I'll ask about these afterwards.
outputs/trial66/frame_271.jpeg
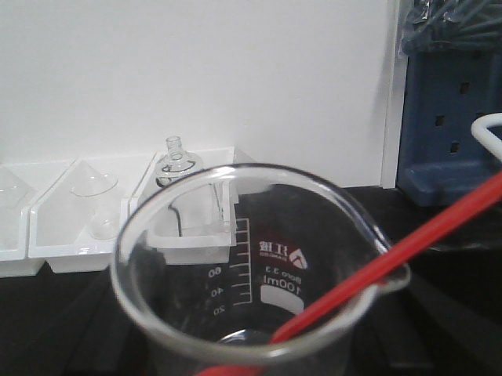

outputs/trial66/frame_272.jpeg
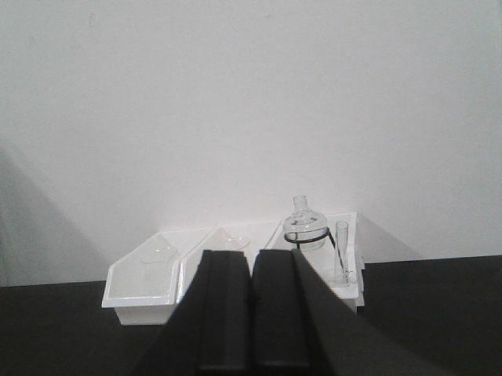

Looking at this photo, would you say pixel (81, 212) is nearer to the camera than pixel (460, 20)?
No.
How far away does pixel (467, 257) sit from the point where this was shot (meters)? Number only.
0.756
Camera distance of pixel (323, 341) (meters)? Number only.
0.073
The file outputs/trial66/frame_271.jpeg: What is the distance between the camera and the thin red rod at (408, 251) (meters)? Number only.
0.080
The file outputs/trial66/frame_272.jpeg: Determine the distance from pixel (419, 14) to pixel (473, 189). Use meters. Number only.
0.336
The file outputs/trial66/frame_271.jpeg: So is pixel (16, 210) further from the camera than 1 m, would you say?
No.
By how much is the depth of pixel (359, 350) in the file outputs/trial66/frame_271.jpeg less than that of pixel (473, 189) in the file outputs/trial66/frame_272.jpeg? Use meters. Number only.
0.651
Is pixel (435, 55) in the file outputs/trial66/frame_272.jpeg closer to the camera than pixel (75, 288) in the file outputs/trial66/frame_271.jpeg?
No.
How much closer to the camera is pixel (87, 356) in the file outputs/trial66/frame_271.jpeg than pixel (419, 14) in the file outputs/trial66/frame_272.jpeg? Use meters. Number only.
0.626
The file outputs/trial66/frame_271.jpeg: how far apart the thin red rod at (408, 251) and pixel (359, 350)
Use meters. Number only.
0.024
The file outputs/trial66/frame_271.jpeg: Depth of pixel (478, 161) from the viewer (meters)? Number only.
0.742
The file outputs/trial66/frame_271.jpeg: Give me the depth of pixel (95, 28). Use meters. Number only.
0.669
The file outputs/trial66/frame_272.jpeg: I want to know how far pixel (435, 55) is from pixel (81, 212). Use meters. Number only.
0.867
